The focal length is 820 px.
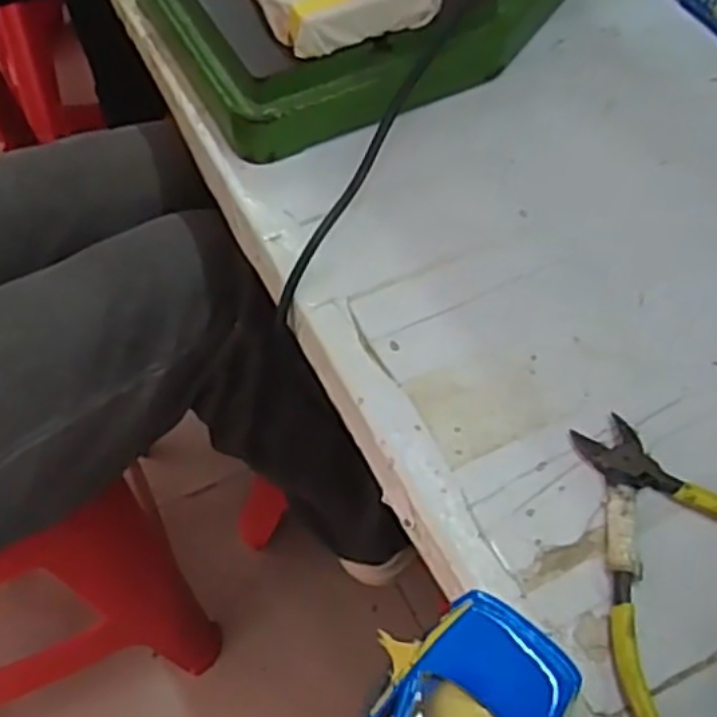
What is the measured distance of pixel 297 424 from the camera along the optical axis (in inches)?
26.90

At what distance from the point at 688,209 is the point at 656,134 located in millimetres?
67

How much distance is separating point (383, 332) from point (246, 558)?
0.75 m

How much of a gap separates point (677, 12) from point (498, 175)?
0.711ft

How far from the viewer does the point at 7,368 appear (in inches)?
21.53

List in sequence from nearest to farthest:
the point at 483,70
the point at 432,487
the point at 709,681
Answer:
1. the point at 709,681
2. the point at 432,487
3. the point at 483,70

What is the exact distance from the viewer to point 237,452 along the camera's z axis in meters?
0.68

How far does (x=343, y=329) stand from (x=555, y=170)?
0.593 ft

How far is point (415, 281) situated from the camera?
47.8 cm

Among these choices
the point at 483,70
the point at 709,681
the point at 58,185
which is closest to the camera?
the point at 709,681

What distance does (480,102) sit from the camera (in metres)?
0.56

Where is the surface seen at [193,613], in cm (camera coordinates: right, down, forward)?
(-20.9, 32.2, 102.7)

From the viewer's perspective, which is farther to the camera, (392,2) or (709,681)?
(392,2)

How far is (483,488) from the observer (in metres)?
0.41

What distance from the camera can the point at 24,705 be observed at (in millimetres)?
1026

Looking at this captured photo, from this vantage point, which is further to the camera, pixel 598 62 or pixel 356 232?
pixel 598 62

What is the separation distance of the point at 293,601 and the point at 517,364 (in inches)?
29.53

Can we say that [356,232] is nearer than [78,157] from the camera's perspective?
Yes

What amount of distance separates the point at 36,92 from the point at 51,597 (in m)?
0.89

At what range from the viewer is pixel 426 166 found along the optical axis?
52.2 cm

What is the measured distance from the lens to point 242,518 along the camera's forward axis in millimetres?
1140

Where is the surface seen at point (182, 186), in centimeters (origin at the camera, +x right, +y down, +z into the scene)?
(-13.6, -13.3, 63.2)

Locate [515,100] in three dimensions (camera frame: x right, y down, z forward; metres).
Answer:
(0.105, -0.172, 0.562)
